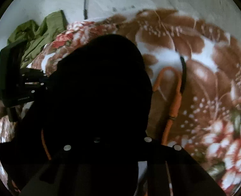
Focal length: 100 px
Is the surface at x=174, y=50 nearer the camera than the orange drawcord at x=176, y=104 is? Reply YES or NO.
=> NO.
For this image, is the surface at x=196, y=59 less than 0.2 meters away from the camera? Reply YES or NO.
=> YES.
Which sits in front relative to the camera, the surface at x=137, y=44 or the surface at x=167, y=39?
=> The surface at x=167, y=39.
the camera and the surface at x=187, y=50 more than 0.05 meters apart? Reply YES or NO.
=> YES.
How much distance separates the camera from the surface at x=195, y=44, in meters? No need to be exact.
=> 0.12 meters.
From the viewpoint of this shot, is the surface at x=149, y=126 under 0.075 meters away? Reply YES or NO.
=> NO.
